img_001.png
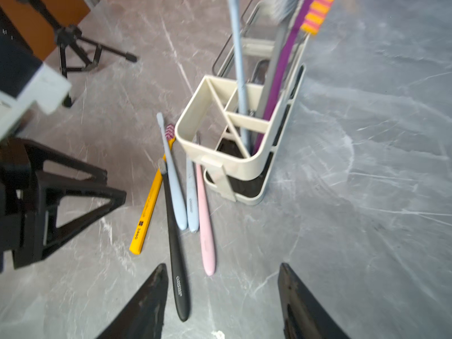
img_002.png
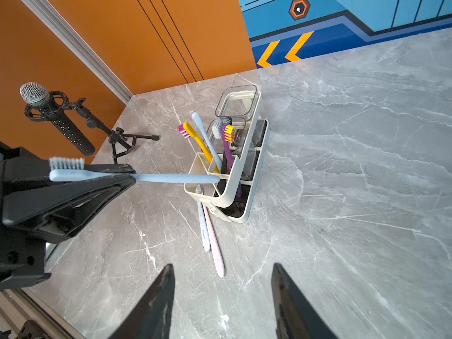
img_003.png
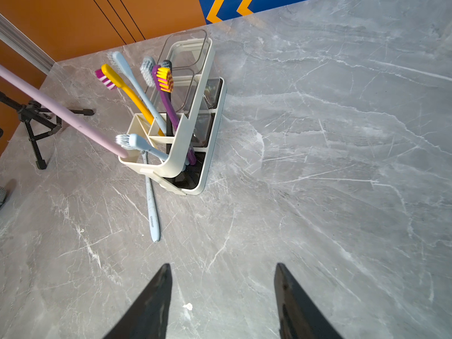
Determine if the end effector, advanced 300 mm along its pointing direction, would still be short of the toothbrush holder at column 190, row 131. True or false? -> false
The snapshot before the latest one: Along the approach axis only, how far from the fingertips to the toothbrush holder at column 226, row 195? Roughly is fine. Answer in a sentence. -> The forward distance from the fingertips along the gripper's axis to the toothbrush holder at column 226, row 195 is 174 mm.
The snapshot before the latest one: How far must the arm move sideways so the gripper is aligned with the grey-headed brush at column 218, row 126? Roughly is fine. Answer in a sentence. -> Seen from the wrist camera, the grey-headed brush at column 218, row 126 is offset from the fingertips by 8 mm left.
